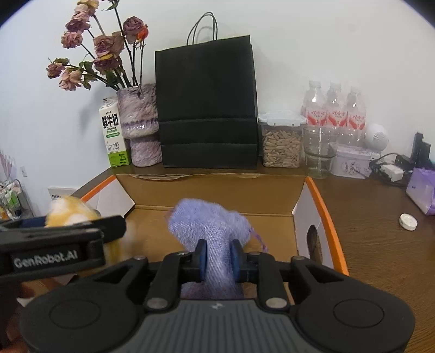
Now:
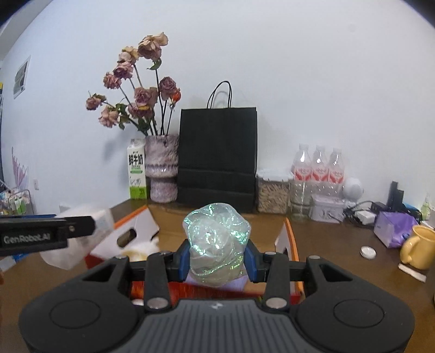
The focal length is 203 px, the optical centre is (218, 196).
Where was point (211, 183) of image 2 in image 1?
[201, 135]
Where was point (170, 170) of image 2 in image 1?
[149, 125]
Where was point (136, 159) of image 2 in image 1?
[110, 121]
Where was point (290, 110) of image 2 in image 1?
[293, 42]
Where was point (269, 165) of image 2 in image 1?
[274, 108]
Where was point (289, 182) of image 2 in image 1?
[301, 127]
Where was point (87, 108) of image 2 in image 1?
[49, 76]
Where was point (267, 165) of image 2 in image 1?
[270, 108]
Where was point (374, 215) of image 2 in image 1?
[403, 171]
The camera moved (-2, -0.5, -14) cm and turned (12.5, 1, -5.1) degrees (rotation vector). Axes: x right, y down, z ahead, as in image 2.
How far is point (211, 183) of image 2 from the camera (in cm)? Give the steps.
In image 1: (201, 135)
Lens distortion: small
Without the rotation = (201, 135) rotated by (-12.5, -1, 5.1) degrees = (202, 180)
Shift in x = 202 − 211 = -9 px, too small to triangulate
Depth ≈ 65.6 cm
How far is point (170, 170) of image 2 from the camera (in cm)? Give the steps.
In image 1: (149, 125)
Lens distortion: too large to triangulate
Depth ≈ 68.7 cm
